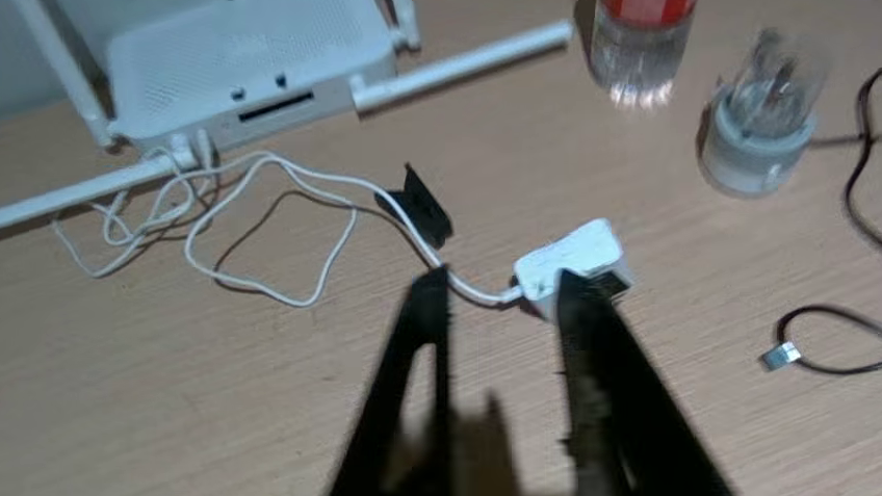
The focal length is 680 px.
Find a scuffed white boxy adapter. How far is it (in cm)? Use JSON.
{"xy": [586, 253], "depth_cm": 38.1}
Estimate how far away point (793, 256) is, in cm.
42.3
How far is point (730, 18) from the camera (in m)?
0.532
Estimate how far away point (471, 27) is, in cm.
55.9
